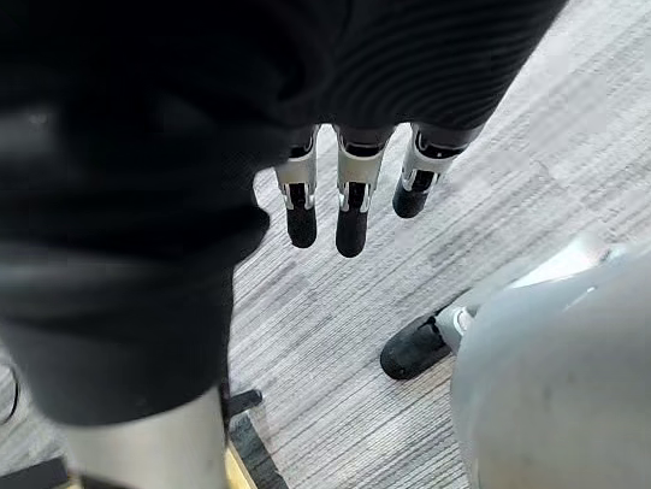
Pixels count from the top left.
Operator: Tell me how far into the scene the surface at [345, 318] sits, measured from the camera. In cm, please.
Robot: 55.9 cm
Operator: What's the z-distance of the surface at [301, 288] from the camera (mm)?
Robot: 590 mm
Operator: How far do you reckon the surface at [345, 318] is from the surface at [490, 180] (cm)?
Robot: 29.2 cm
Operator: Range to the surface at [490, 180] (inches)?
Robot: 20.5 in
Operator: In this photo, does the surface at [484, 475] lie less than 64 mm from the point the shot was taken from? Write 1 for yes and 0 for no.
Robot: 0
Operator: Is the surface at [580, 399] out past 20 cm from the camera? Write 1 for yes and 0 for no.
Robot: 0
